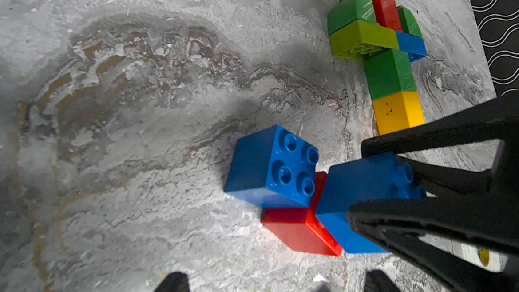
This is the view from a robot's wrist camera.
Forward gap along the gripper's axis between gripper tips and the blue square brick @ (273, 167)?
5.9 centimeters
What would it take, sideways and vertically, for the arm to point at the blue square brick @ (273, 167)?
Left by 0.3 centimeters, then up by 0.3 centimeters
